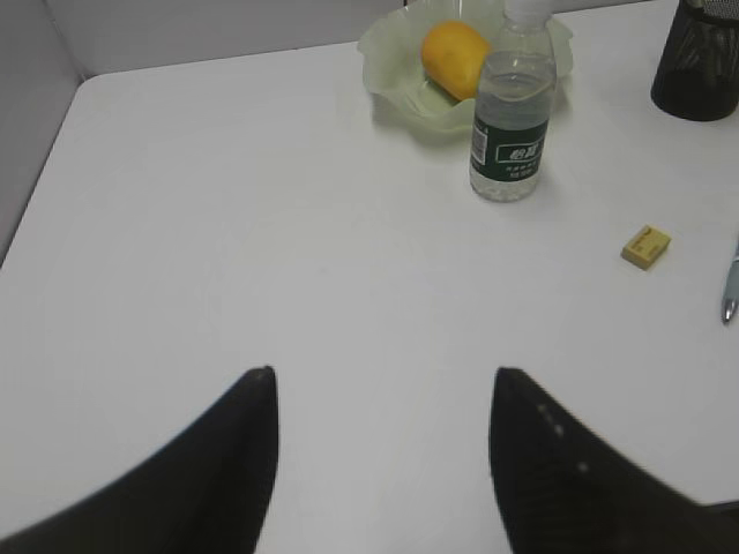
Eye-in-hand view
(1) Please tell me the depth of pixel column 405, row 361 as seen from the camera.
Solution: The depth of pixel column 405, row 361 is 15.5 inches.
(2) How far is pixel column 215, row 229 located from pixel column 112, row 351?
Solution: A straight line from pixel column 215, row 229 to pixel column 112, row 351 would be 5.2 inches long.
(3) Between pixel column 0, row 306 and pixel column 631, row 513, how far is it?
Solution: The direct distance between pixel column 631, row 513 and pixel column 0, row 306 works out to 19.8 inches.
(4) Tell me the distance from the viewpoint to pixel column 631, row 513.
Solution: Along the camera's viewing axis, pixel column 631, row 513 is 2.7 inches out.
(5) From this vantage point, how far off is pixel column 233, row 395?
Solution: The range from the camera to pixel column 233, row 395 is 4.0 inches.
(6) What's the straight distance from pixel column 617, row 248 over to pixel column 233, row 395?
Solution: Measured in 3D, the distance from pixel column 617, row 248 to pixel column 233, row 395 is 16.0 inches.
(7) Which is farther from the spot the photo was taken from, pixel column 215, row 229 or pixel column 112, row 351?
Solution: Of pixel column 215, row 229 and pixel column 112, row 351, the more remote from the camera is pixel column 215, row 229.
